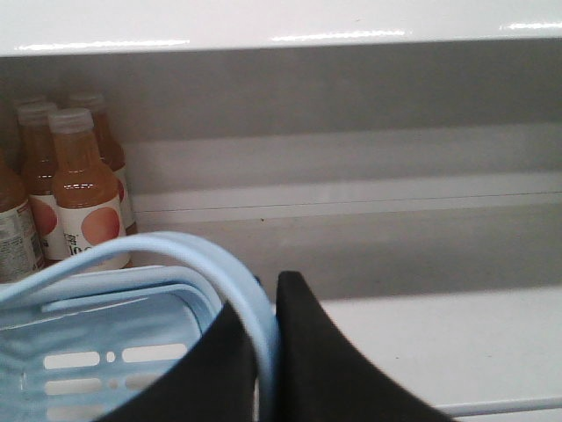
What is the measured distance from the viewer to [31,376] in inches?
13.14

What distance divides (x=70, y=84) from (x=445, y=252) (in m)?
0.51

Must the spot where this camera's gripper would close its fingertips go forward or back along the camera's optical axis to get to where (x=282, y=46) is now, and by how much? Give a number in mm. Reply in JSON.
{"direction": "forward", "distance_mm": 104}

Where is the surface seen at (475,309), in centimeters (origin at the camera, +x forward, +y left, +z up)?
(45.1, -20.8, -11.9)

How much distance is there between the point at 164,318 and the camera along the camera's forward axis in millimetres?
328

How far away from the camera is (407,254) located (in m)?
0.55

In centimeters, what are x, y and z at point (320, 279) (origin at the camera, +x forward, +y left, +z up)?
(49.8, -5.3, -9.8)

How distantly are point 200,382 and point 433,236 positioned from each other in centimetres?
56.7

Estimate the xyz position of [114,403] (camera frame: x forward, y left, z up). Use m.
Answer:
(0.326, 0.120, -0.156)

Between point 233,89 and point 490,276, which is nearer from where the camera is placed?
point 490,276

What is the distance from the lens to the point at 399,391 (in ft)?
0.22

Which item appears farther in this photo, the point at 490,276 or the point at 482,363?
the point at 490,276

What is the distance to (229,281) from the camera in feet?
0.34

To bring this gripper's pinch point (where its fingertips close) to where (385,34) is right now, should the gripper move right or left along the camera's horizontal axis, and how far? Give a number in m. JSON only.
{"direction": "right", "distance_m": 0.059}

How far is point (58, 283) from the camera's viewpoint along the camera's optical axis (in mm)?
285

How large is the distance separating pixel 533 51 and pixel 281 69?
1.048ft

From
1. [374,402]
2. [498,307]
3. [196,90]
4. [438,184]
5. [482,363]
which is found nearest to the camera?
[374,402]

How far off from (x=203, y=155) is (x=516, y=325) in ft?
1.39

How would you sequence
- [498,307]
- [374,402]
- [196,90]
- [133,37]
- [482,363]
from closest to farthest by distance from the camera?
[374,402]
[133,37]
[482,363]
[498,307]
[196,90]

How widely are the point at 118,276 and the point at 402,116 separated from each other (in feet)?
1.46

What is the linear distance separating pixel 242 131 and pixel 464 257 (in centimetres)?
32.9

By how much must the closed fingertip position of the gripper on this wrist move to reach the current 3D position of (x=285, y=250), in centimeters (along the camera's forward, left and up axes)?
(43.2, -1.5, -4.2)

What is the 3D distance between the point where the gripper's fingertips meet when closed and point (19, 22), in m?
0.19

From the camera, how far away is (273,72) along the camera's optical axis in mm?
557

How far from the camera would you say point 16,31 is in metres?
0.21

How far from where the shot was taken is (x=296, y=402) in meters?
0.07

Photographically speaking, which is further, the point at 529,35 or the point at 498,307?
the point at 498,307
